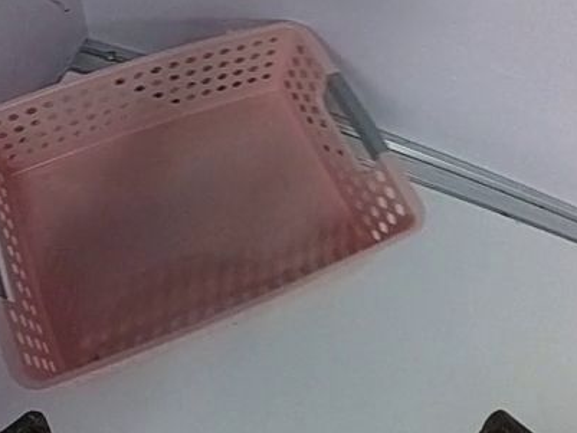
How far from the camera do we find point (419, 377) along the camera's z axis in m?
0.377

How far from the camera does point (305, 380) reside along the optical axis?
361 mm

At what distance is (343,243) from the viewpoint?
16.08 inches

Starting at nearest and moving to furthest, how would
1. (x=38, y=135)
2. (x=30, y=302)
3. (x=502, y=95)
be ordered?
(x=30, y=302) → (x=38, y=135) → (x=502, y=95)

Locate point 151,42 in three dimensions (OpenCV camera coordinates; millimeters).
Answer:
(-138, -176, 464)

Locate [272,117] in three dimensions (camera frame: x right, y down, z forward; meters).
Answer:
(-0.014, -0.091, 0.447)

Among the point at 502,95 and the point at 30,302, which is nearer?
the point at 30,302

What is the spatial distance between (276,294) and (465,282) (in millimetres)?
190

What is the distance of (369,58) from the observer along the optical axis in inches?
16.23

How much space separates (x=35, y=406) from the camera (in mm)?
314

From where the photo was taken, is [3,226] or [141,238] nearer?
[3,226]

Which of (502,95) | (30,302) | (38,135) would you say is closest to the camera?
(30,302)

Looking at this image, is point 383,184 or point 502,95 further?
point 502,95

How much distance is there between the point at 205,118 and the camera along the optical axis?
0.434 metres

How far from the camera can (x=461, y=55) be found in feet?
1.239

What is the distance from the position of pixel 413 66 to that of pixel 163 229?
0.253m

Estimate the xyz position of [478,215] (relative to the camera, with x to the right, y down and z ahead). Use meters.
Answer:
(0.183, 0.000, 0.452)

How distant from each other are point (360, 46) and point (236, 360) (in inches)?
10.89

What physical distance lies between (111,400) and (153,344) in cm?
8.2

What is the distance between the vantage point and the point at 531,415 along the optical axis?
1.236ft

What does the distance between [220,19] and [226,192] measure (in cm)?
15.7

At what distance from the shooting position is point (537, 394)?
1.266 feet

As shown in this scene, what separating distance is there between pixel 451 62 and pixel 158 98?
249mm
